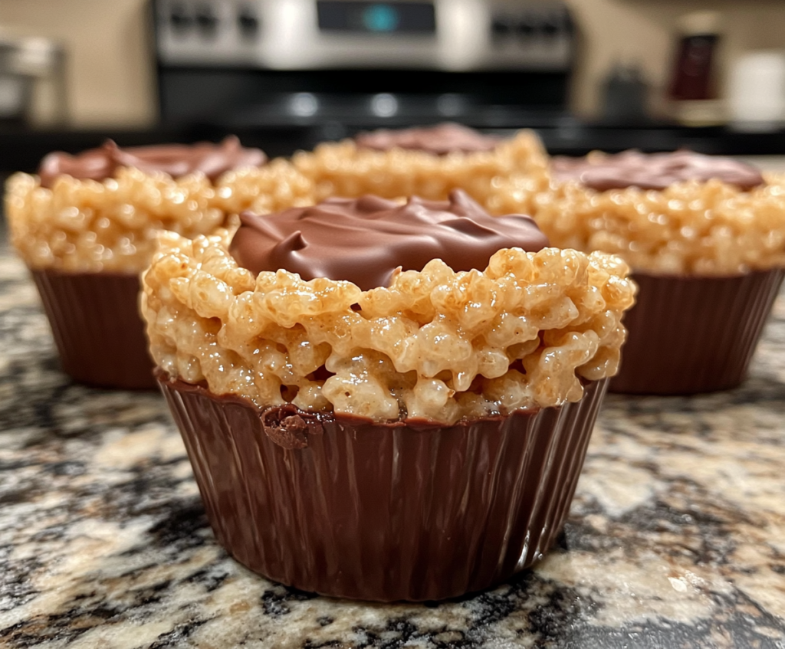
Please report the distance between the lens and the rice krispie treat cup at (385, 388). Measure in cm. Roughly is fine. 19 cm
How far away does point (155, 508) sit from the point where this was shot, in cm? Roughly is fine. 23 cm
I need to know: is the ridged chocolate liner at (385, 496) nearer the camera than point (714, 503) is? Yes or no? yes
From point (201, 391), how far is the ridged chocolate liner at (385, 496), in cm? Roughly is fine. 3 cm
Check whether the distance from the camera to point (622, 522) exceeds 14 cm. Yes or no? yes
